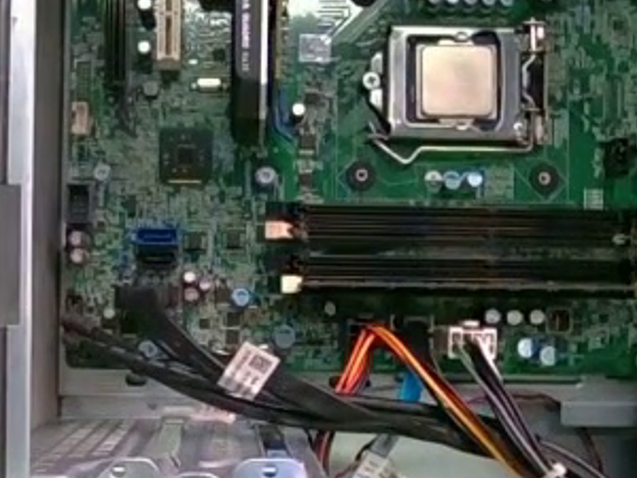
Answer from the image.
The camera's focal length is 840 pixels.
The depth of pixel x=491, y=151 is 353mm.
Seen from the camera, pixel x=582, y=168 lies at a depth of 358mm.
The estimated depth of pixel x=15, y=447 from the camera is 180mm.
Measured from the camera, pixel x=58, y=181 is 330mm away.
Pixel x=461, y=334 is at a depth of 324mm.
In camera coordinates, pixel x=319, y=92 has a depth of 349mm.
Seen from the camera, pixel x=578, y=292 lies at a depth of 349mm.
